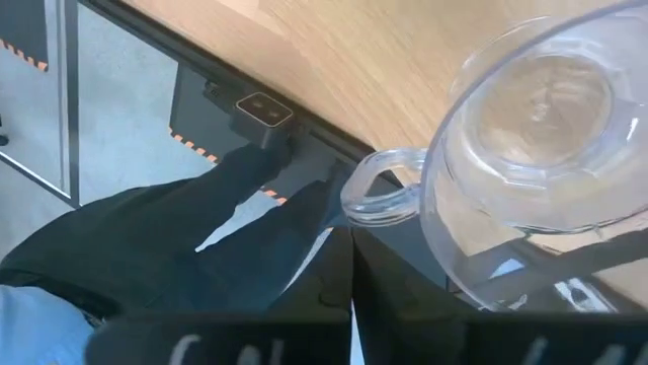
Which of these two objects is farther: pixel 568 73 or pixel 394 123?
pixel 394 123

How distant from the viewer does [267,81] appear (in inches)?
12.93

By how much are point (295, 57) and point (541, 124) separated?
0.21m

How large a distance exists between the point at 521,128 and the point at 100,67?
167.2 cm

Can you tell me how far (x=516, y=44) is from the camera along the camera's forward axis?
0.24m

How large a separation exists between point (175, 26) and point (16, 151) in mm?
2248

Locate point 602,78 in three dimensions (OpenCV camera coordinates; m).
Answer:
(0.188, -0.070, 0.218)

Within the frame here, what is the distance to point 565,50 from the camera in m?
0.22

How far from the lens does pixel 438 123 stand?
0.28 m

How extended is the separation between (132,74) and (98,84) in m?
0.22

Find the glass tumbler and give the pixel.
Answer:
[537,152]

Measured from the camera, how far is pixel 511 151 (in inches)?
10.18

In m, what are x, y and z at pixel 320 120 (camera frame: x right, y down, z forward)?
(-0.001, -0.062, 0.326)

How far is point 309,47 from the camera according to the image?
298 millimetres

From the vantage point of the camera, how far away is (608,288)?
0.30 metres

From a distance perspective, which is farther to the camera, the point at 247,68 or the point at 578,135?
the point at 247,68

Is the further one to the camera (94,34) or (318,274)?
(94,34)

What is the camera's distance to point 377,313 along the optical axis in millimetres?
75
